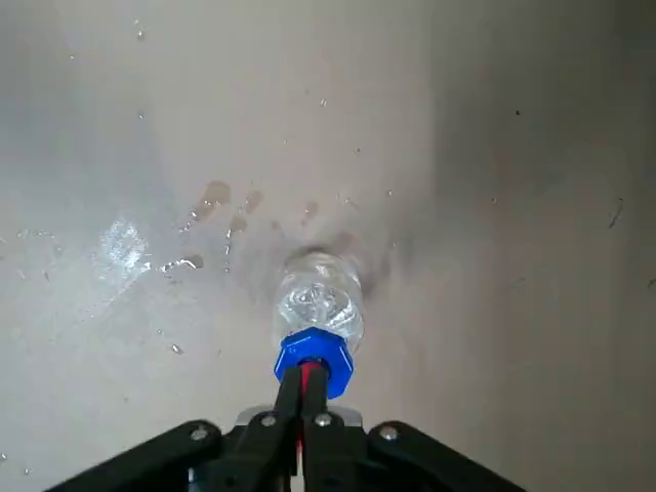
Measured left/right from the fingertips, the blue collar sits 2 millimetres right.
To be level with the blue collar, the gripper must still advance 20 millimetres.
